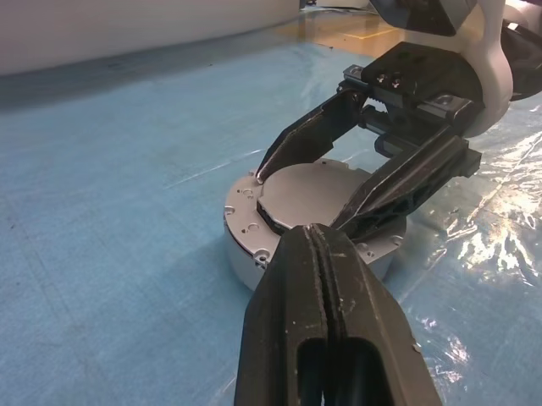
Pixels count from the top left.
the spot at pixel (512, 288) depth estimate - 18cm.
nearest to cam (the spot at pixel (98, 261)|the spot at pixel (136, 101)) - The spot at pixel (98, 261).
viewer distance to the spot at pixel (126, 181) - 27cm.
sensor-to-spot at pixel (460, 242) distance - 21cm.
